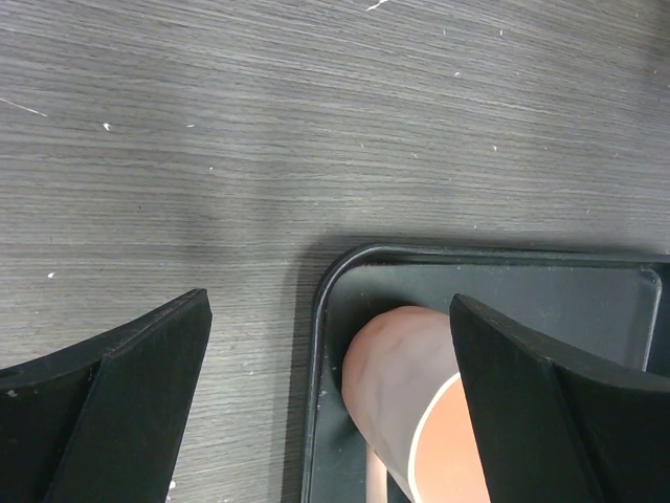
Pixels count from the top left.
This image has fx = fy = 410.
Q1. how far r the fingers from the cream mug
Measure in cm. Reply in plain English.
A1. About 6.4 centimetres straight-line.

